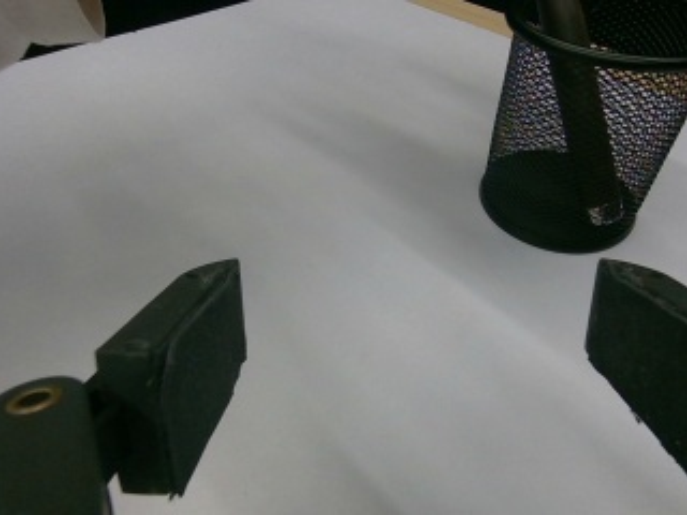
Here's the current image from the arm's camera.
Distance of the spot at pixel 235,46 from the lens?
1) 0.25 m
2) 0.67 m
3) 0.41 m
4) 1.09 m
3
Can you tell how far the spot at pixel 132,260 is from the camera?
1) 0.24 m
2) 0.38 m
1
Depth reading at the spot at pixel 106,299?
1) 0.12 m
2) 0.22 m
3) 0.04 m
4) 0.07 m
2
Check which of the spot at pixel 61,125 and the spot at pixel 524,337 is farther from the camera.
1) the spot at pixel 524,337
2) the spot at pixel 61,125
2
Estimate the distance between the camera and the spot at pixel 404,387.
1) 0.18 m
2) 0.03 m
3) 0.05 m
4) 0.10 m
1
